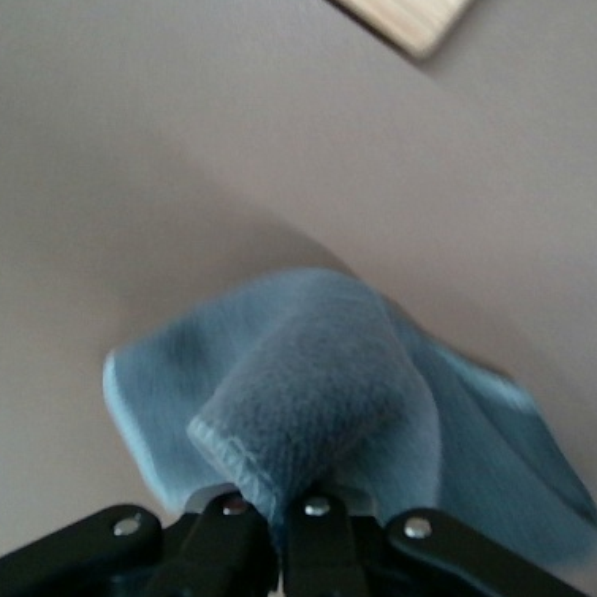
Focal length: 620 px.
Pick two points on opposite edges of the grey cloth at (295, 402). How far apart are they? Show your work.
Physical span: about 15.9 cm
Edges: (103, 383), (547, 428)
Span in the image = sqrt((547 - 103)^2 + (428 - 383)^2) = 446 px
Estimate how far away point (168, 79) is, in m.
0.210
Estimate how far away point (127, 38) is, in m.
0.210
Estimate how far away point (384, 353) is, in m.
0.150
